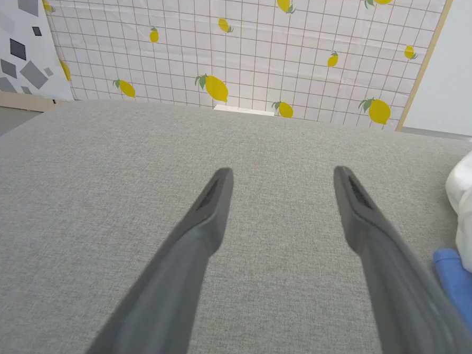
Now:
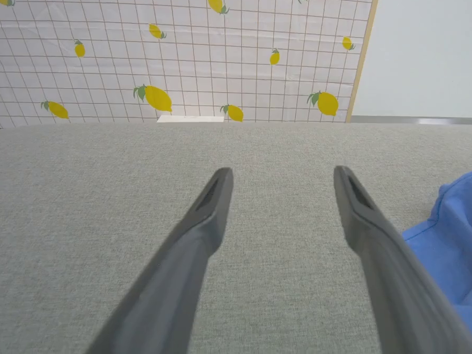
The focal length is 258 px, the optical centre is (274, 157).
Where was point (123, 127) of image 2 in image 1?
[197, 111]
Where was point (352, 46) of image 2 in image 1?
[414, 55]
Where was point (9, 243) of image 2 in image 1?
[111, 198]
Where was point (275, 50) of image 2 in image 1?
[334, 53]
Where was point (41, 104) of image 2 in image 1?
[113, 81]
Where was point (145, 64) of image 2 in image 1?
[210, 55]
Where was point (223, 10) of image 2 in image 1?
[290, 9]
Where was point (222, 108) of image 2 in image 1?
[274, 104]
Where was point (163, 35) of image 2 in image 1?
[230, 29]
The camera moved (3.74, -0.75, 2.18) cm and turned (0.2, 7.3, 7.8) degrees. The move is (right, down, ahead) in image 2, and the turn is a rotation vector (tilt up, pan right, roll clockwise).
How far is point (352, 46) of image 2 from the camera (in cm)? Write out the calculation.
Match in image 1: (414, 55)
Lens distortion: small
Corrected for the turn = (414, 55) rotated by (-0.2, -7.3, -7.8) degrees = (360, 47)
Parallax in x = 360 - 352 = 8 px, too small to triangulate
Estimated depth ≈ 83.0 cm
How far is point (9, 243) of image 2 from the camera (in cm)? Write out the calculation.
Match in image 1: (111, 198)
Lens distortion: too large to triangulate
Estimated depth ≈ 19.4 cm
